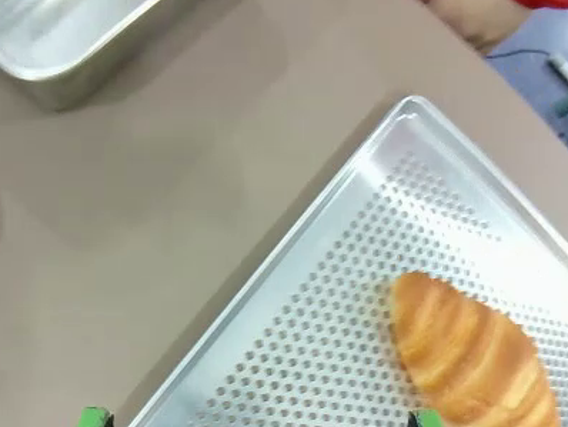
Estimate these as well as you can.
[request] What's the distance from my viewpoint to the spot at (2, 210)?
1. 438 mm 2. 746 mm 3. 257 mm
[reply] 3
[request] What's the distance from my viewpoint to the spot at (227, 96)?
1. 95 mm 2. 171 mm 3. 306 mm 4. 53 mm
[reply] 3
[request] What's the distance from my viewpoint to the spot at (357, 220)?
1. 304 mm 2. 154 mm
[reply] 1
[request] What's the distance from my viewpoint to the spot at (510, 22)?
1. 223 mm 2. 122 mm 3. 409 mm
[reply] 3
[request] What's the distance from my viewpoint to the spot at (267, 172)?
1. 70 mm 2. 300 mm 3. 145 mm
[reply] 2
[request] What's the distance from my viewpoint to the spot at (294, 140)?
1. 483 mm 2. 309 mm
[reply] 2
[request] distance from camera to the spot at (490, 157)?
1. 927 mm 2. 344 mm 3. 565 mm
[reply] 2
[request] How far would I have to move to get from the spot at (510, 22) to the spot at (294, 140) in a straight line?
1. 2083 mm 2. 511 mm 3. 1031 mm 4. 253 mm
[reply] 4
